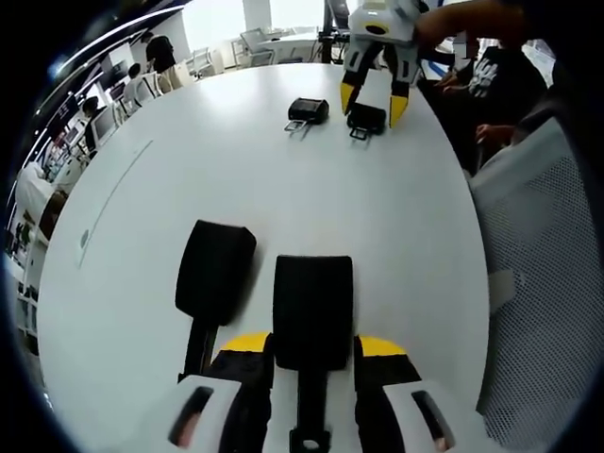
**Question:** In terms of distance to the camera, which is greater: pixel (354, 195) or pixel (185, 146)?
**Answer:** Pixel (185, 146).

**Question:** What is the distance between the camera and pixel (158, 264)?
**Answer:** 15.6 cm.

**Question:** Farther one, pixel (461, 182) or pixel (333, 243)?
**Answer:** Pixel (461, 182).

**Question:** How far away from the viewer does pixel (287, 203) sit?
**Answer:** 17.9 cm.

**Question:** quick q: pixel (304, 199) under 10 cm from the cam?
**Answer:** No.

